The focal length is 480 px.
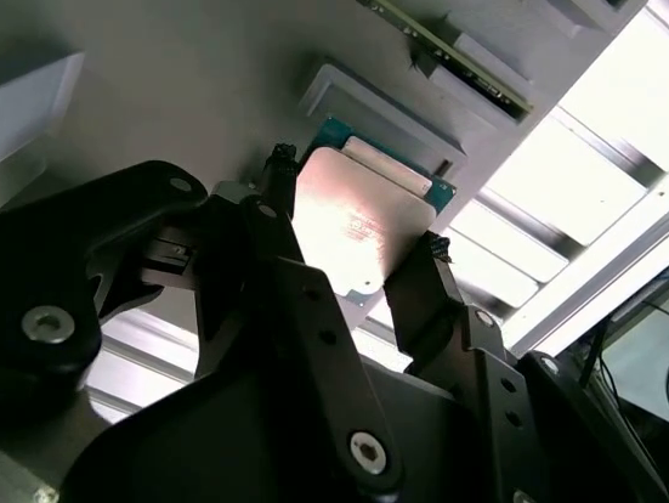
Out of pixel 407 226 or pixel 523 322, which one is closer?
pixel 407 226

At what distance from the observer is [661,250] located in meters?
0.206

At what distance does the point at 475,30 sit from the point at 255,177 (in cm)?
8.8

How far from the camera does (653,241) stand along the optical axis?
20.3 cm

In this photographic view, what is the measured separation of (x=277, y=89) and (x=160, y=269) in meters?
0.084

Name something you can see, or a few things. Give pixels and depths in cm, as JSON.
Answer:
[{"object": "chip", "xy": [359, 235], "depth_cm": 14.6}]

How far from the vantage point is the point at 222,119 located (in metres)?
0.166

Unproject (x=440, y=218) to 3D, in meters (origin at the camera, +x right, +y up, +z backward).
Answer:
(0.041, 0.013, -0.188)

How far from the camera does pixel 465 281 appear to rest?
0.215 metres

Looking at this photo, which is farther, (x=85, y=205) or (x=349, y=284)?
(x=349, y=284)

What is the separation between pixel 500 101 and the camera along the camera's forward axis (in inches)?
5.63

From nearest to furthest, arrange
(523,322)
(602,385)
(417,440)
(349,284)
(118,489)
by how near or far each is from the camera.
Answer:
(118,489), (417,440), (349,284), (523,322), (602,385)

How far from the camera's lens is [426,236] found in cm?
14.6

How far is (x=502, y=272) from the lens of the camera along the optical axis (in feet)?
0.697

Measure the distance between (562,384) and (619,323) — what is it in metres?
1.263

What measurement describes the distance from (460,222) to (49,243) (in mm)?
157

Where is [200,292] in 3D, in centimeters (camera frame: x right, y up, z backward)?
(-3.0, -0.9, -10.7)

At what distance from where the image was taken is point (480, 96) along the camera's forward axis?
0.464 feet
